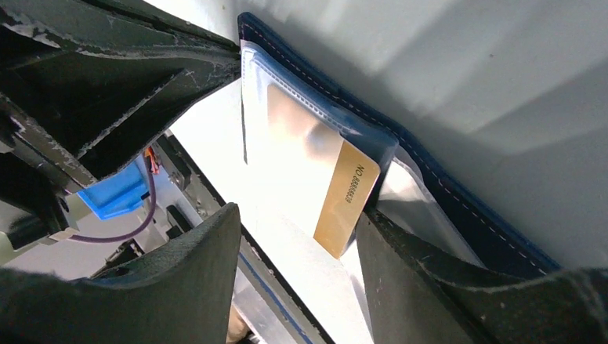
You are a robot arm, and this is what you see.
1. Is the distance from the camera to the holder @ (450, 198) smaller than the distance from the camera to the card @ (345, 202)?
Yes
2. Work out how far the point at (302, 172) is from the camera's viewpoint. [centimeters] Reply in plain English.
The camera is separated from the point at (302, 172) by 14.9cm.
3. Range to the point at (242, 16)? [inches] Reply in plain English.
The distance between the lens and the point at (242, 16) is 5.2in.
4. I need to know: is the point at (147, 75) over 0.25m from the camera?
No
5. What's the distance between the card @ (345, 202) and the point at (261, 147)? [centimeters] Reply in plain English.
A string stretched from the card @ (345, 202) to the point at (261, 147) would measure 5.3cm.
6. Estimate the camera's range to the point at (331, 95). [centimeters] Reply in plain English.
In this image, the depth of the point at (331, 95) is roughly 12.1cm.
